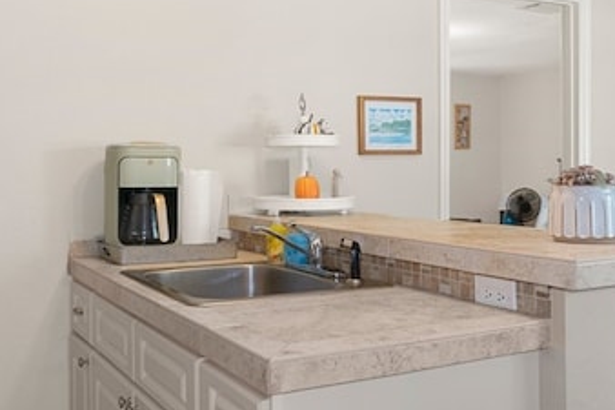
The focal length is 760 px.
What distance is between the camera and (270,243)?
8.76ft

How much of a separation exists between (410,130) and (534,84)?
16.2 feet

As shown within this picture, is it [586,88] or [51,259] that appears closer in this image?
[51,259]

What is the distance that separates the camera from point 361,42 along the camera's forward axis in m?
3.43

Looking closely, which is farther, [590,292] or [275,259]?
[275,259]

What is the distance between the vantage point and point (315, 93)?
3335mm

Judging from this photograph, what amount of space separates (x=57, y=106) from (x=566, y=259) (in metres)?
1.98

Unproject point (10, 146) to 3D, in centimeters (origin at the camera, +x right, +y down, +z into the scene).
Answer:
(-107, -21, 274)

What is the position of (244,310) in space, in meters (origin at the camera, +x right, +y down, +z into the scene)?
(-0.15, 0.25, 1.79)

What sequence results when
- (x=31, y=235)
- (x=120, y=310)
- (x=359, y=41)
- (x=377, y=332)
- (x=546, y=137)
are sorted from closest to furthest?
(x=377, y=332)
(x=120, y=310)
(x=31, y=235)
(x=359, y=41)
(x=546, y=137)

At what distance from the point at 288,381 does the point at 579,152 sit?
3.23m

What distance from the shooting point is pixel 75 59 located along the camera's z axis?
2834 mm

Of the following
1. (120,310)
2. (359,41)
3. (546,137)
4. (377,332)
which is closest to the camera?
(377,332)

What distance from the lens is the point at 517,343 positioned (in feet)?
5.27

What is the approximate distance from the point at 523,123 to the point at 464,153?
2.30 feet

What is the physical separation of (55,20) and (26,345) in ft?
3.93

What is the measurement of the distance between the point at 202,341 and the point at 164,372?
0.99 ft

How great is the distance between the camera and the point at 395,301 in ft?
6.20

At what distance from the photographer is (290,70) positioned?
129 inches

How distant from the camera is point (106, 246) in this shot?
8.99 ft

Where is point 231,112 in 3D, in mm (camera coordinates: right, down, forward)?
(-314, -387, 3146)

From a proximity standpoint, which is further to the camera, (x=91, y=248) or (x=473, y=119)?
(x=473, y=119)

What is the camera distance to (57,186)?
2.82 metres
